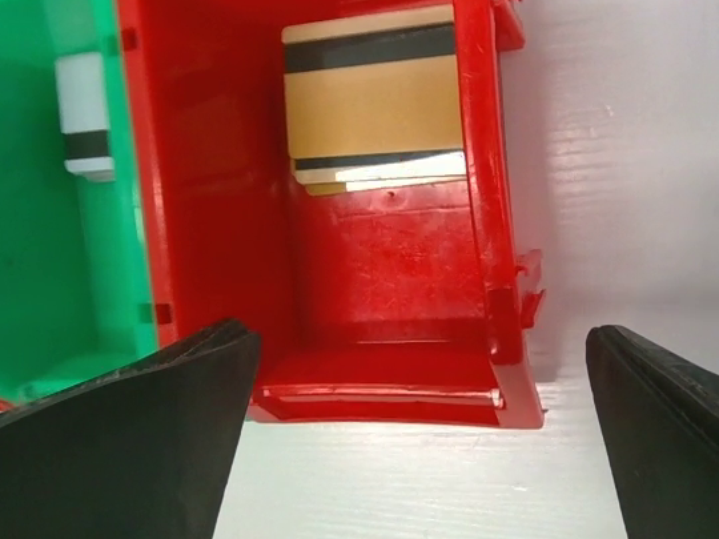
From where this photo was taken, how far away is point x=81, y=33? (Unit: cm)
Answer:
The camera is 24.4 cm from point x=81, y=33.
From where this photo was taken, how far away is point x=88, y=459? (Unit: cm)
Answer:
The camera is 8.1 cm from point x=88, y=459.
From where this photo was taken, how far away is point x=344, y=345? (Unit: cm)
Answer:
The camera is 26.2 cm from point x=344, y=345.
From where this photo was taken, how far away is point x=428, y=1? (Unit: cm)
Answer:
The camera is 21.7 cm from point x=428, y=1.
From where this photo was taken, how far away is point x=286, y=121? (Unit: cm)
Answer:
The camera is 24.8 cm from point x=286, y=121.
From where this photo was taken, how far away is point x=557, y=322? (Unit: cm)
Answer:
The camera is 22.5 cm from point x=557, y=322.
